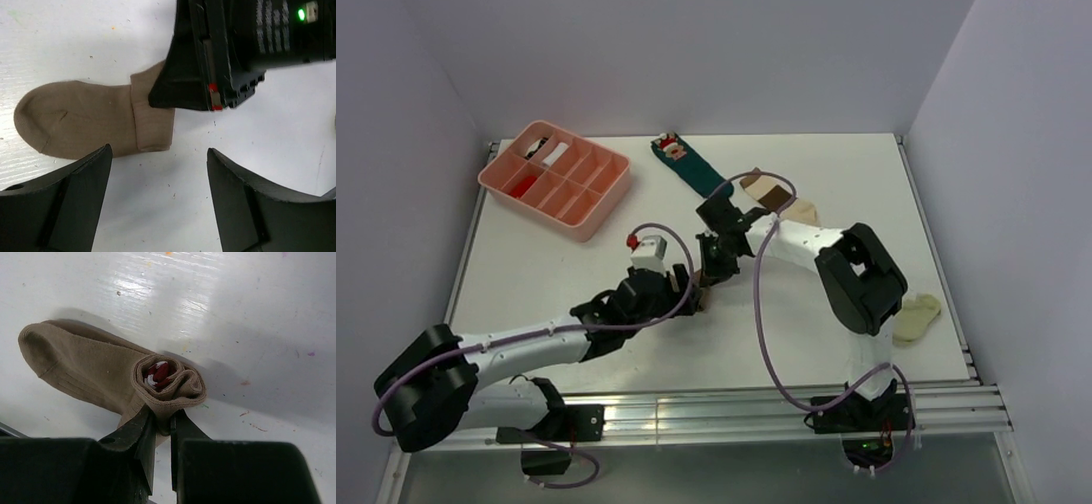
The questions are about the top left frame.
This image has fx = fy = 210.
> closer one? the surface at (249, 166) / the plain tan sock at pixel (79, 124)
The plain tan sock at pixel (79, 124), I think.
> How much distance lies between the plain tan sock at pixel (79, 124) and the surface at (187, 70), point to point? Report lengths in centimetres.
They're about 11.8cm apart.
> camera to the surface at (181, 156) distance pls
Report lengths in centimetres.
Around 25.4cm.
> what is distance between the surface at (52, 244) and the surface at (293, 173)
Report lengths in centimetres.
My estimate is 37.8cm.
